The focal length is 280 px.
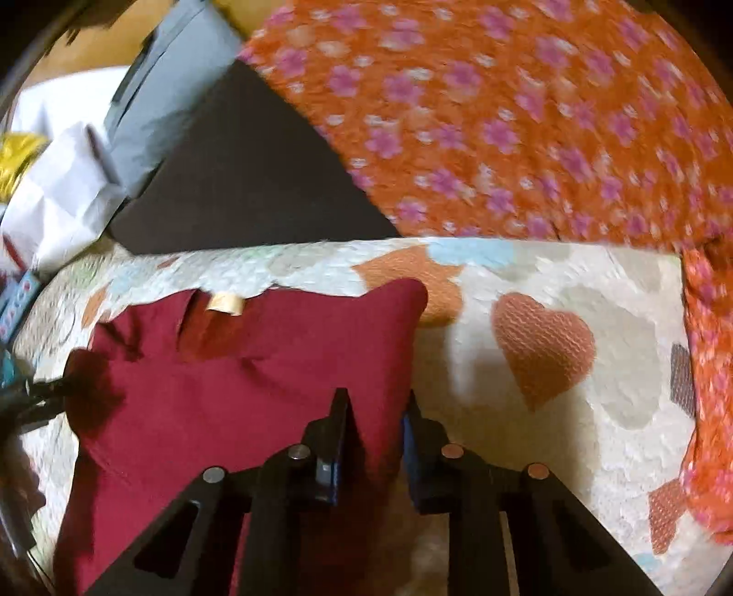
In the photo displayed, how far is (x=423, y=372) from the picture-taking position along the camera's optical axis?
16.9 cm

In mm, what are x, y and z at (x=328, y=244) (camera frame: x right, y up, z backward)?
(-43, 86, -292)

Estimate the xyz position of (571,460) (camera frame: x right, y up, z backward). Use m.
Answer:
(0.113, -0.076, -0.114)

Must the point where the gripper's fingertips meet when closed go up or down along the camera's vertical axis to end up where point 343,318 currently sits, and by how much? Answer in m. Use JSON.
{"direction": "up", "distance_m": 0.040}

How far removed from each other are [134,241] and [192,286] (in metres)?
0.291

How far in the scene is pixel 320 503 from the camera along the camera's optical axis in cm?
6.6

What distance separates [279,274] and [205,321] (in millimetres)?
83

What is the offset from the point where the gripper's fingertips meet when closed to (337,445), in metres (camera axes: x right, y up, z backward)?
(-0.011, 0.000, 0.048)

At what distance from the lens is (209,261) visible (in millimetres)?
313

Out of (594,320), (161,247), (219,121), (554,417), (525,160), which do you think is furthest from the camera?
(161,247)

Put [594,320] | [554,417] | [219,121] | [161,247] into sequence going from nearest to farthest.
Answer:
1. [554,417]
2. [594,320]
3. [219,121]
4. [161,247]

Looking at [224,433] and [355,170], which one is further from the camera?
[355,170]

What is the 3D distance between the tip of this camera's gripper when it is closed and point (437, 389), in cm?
5.0

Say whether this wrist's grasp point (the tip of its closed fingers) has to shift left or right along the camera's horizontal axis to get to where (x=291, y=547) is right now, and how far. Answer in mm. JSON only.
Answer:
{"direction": "left", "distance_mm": 18}

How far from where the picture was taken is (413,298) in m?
0.157

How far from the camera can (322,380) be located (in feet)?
0.513

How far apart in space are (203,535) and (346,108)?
287 mm

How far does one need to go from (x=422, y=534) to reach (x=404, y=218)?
27.3 cm

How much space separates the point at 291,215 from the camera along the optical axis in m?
0.295

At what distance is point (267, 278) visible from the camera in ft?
0.844

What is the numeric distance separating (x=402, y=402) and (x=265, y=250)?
0.264 meters

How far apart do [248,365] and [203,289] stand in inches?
5.52

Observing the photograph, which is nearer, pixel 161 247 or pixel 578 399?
pixel 578 399

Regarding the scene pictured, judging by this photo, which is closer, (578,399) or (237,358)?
(578,399)

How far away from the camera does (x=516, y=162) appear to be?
199mm

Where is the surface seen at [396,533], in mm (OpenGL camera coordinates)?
(14, -103, -111)

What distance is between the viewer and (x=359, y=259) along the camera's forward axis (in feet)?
0.833
